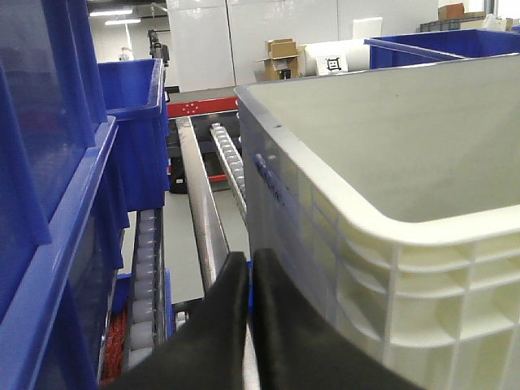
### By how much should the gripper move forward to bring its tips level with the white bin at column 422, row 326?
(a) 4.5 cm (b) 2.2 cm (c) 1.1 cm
(b) 2.2 cm

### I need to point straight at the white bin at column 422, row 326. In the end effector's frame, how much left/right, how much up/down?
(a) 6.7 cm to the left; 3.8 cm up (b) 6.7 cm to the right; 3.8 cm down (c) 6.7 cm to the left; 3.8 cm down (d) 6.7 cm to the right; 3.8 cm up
(b) 6.7 cm to the right; 3.8 cm down

